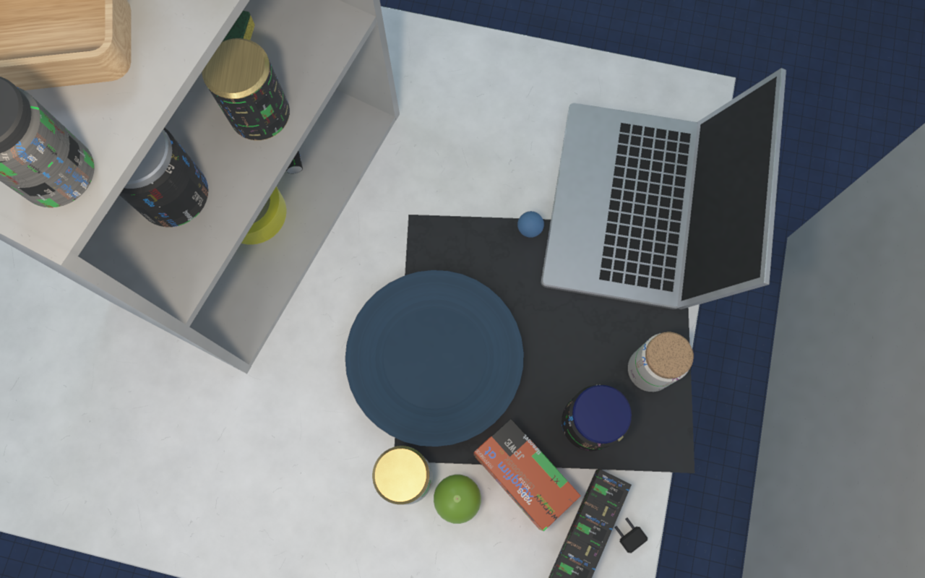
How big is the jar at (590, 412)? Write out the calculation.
Actual size ≈ 7.9 cm
Endpoints: (574, 396), (618, 440)
Size in the image = √((618 − 574)² + (440 − 396)²) = 62 px
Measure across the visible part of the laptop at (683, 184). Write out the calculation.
Actual size ≈ 33.0 cm
Endpoints: (558, 175), (776, 192)
Size in the image = √((776 − 558)² + (192 − 175)²) = 219 px
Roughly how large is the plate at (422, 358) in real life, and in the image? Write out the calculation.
Actual size ≈ 25.9 cm
Endpoints: (345, 358), (522, 358)
Size in the image = 522 − 345 = 177 px
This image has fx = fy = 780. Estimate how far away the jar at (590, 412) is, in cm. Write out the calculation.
Depth = focal length × actual size ÷ size in the image = 780 × 7.9 ÷ 62 = 99.4 cm
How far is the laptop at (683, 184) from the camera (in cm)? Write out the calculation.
Depth = focal length × actual size ÷ size in the image = 780 × 33.0 ÷ 219 = 117.5 cm
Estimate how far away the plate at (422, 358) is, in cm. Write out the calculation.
Depth = focal length × actual size ÷ size in the image = 780 × 25.9 ÷ 177 = 114.1 cm
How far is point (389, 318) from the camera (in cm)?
116.6
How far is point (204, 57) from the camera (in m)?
0.683
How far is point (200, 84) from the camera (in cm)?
97.1
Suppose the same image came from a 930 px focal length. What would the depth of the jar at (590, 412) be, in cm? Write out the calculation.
Depth = focal length × actual size ÷ size in the image = 930 × 7.9 ÷ 62 = 118.5 cm
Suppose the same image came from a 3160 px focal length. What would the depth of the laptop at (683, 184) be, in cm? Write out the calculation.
Depth = focal length × actual size ÷ size in the image = 3160 × 33.0 ÷ 219 = 476.2 cm
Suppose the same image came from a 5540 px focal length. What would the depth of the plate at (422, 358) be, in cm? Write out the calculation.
Depth = focal length × actual size ÷ size in the image = 5540 × 25.9 ÷ 177 = 810.7 cm
